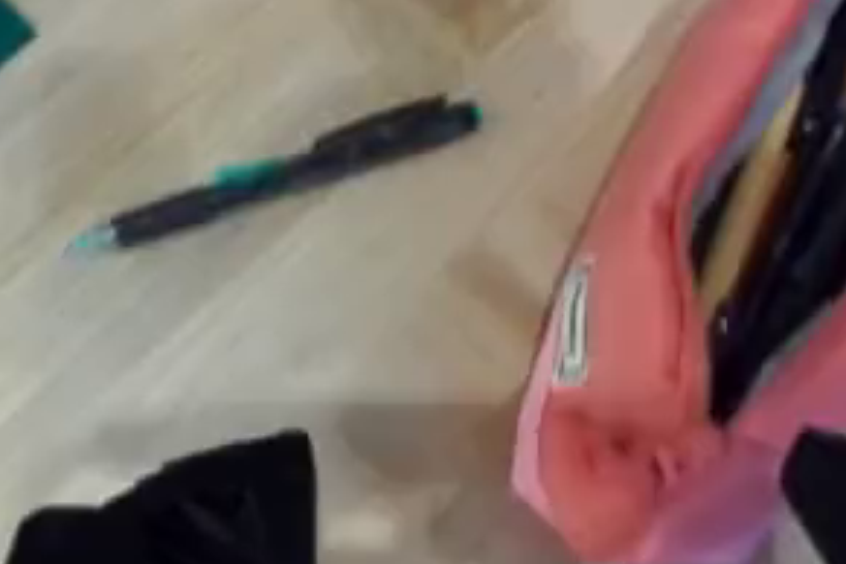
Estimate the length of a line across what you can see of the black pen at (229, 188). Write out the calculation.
Actual size ≈ 14.0 cm
Edge pixels: (80, 238), (478, 107)
Apparent size = √((478 − 80)² + (238 − 107)²) = 419 px
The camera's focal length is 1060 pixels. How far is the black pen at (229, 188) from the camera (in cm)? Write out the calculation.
Distance = focal length × actual size ÷ apparent size = 1060 × 14.0 ÷ 419 = 35.4 cm
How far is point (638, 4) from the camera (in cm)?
36.8
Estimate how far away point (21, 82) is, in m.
0.366
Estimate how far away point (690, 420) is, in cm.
25.4
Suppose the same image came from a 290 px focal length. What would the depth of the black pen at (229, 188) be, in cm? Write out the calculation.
Distance = focal length × actual size ÷ apparent size = 290 × 14.0 ÷ 419 = 9.7 cm
